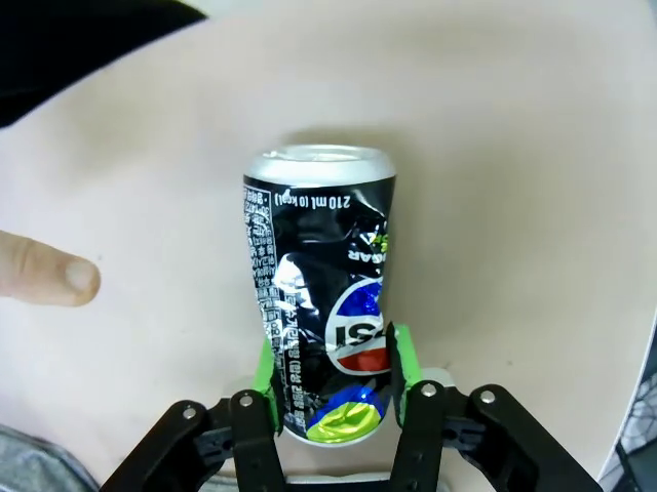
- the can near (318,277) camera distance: 10.9 centimetres
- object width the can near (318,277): 4.0 centimetres
